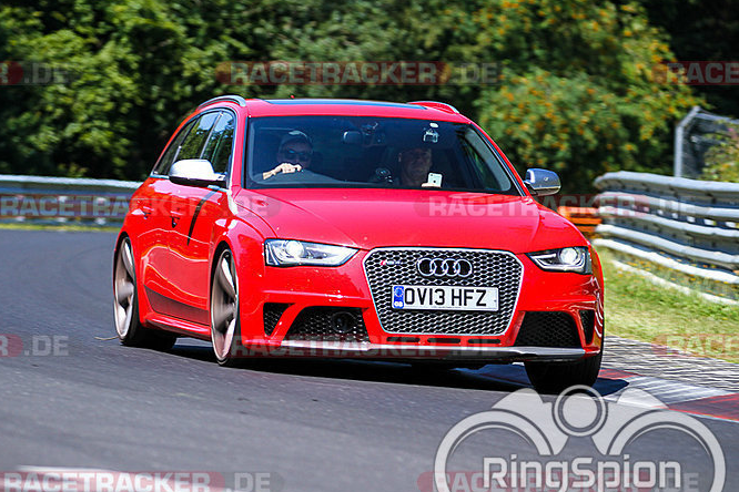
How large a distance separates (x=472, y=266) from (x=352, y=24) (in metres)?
49.9

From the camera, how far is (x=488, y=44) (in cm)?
6493

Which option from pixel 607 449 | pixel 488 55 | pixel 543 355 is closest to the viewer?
pixel 607 449

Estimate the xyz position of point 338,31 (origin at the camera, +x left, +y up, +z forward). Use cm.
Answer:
(68, 477, 6704)

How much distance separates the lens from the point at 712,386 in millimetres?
18355

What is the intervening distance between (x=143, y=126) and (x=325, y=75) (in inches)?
324

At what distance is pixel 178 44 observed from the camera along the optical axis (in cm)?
6953

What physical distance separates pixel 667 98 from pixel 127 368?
49512 mm

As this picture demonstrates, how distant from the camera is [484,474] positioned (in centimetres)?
1197

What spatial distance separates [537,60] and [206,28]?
28.8 ft

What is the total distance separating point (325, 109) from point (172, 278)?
1496mm

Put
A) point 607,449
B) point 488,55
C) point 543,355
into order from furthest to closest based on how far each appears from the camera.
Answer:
point 488,55 > point 543,355 > point 607,449

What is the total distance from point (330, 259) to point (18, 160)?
164 feet

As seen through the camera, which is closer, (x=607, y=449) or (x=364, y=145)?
(x=607, y=449)

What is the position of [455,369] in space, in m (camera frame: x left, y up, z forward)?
(-0.55, -0.80, 19.47)

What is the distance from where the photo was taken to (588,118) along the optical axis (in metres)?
62.3

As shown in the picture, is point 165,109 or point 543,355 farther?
point 165,109

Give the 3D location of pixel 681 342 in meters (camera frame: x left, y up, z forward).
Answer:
(-2.36, -0.73, 22.82)

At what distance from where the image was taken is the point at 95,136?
66.9 meters

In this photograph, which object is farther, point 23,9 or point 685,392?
point 23,9

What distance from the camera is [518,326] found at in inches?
650

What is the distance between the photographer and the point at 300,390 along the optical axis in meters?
16.0

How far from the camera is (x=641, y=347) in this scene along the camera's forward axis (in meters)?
22.3
